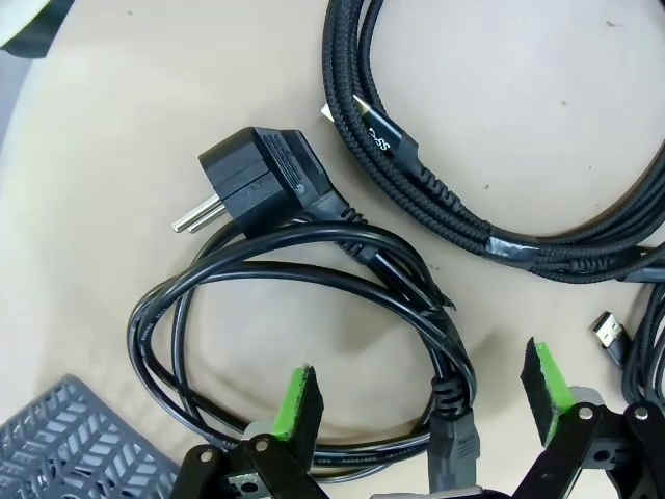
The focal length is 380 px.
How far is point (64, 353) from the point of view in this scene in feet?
0.698

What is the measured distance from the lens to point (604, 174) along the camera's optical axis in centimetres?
12.0

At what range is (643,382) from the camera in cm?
13.0

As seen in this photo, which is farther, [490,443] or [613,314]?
[490,443]

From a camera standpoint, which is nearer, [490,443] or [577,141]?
[577,141]

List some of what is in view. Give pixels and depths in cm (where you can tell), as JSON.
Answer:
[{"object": "power cord coil", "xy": [313, 272]}, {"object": "braided cable", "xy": [416, 177]}, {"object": "black plug", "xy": [255, 182], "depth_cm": 11.4}]

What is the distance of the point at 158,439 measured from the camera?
8.77 inches

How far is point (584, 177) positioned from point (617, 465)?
0.104 m

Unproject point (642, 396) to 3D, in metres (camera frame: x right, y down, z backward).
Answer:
(0.154, 0.071, -0.134)

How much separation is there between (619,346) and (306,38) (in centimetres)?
18.8

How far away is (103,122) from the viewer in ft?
0.487

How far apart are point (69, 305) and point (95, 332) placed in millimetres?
25

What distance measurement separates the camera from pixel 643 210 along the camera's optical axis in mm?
115

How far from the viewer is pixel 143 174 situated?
15.4cm

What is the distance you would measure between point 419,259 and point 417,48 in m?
0.076

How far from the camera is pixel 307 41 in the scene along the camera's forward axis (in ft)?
0.406

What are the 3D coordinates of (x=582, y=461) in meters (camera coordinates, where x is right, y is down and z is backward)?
(0.059, 0.049, -0.066)

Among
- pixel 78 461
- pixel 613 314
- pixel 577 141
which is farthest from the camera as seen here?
pixel 78 461
